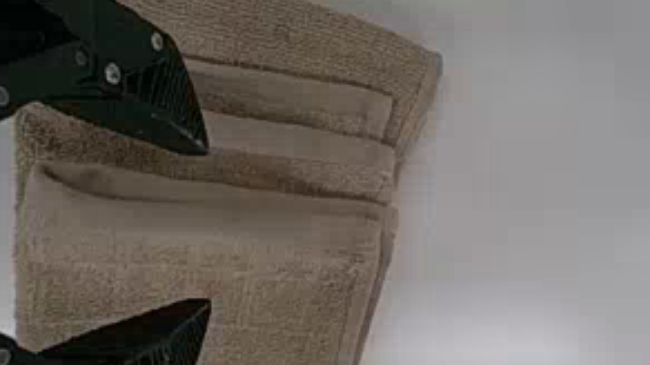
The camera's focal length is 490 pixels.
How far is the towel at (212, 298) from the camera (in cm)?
22.3
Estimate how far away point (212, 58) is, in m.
0.217
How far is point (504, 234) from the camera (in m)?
0.307
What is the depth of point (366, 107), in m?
0.233
